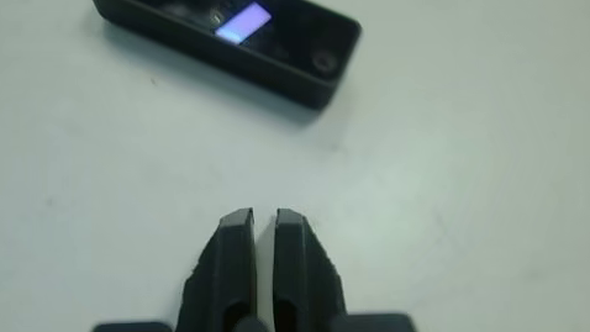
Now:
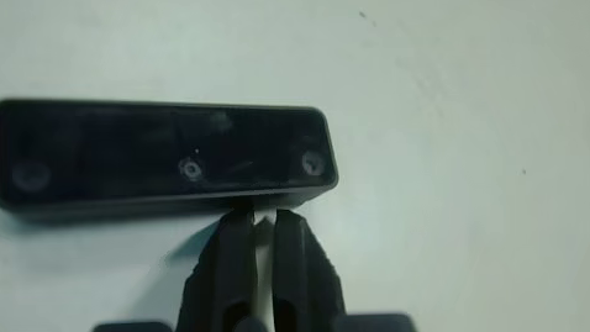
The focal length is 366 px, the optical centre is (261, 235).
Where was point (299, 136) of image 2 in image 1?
moved
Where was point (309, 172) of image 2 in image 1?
moved
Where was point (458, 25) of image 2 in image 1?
out of view
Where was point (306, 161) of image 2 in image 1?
moved
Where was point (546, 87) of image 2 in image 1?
out of view
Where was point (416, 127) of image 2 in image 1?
out of view
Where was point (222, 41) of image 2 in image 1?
out of view
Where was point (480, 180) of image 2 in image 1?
out of view
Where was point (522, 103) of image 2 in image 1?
out of view
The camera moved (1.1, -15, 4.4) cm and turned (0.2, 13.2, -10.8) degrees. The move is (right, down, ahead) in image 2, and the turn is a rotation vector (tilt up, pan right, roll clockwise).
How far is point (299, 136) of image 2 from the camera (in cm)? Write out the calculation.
In image 1: it moved, so can't triangulate
Depth: about 10.7 cm
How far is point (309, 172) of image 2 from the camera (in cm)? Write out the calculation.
In image 1: it moved, so can't triangulate
Depth: about 10.5 cm
